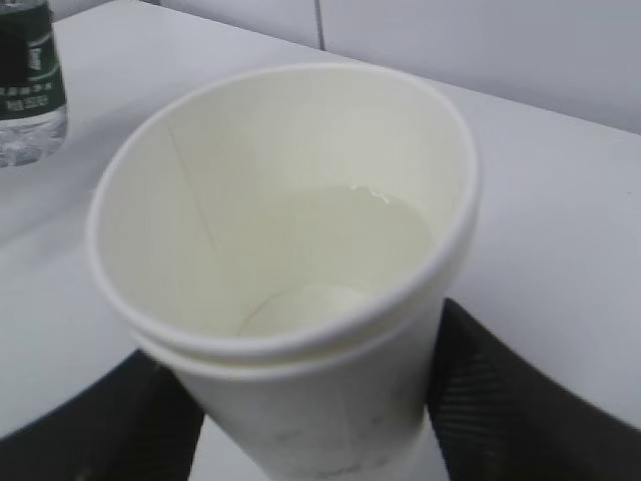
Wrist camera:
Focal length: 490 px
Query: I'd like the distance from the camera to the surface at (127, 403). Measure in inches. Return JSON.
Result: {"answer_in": 3.1}
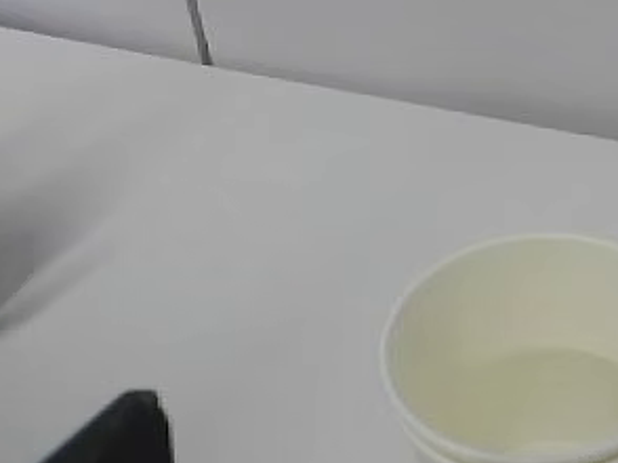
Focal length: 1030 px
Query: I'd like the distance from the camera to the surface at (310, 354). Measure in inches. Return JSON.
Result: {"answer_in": 14.7}
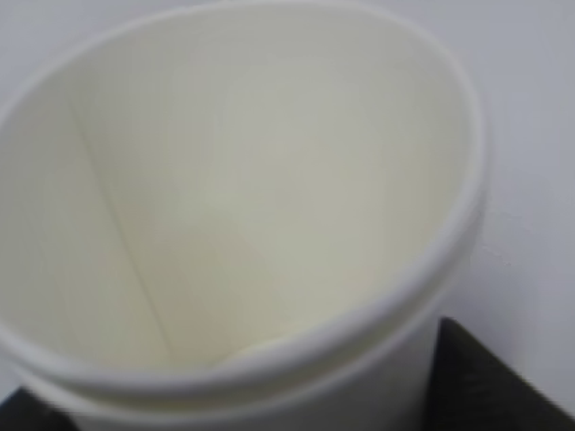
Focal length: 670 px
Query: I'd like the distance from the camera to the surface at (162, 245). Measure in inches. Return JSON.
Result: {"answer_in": 5.2}
